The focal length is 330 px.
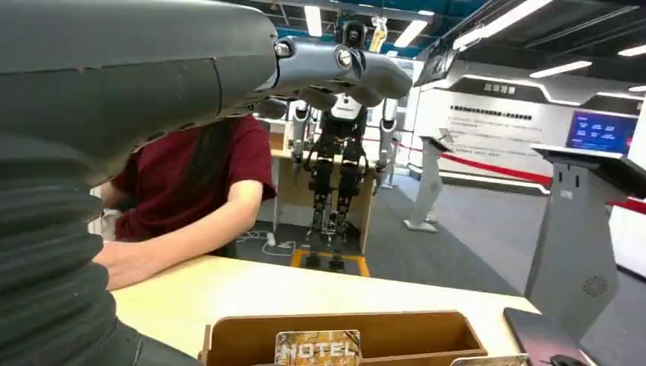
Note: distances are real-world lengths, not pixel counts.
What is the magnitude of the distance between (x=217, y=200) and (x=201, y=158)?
0.10m

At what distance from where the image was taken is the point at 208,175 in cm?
72.1

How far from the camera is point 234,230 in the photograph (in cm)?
63.0

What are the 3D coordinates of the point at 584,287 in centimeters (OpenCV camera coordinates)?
(89.8, 35.9, 112.6)

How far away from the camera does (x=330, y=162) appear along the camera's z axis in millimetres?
1849

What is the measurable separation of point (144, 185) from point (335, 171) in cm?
128.4

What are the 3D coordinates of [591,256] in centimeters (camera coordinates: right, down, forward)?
(91.1, 24.7, 111.2)

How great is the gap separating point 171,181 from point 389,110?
1.26 metres

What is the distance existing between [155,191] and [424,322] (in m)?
0.67

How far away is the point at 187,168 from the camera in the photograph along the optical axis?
0.71 m

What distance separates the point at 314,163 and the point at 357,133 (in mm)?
316

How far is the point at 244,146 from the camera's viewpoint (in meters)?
0.73

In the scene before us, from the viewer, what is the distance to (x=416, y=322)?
0.797 ft

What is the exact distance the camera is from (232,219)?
2.060 ft

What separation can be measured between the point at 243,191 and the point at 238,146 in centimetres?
11.6

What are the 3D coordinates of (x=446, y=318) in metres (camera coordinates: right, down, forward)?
(0.090, 0.101, 0.246)

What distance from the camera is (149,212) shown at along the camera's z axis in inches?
28.40

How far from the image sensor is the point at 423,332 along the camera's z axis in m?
0.25
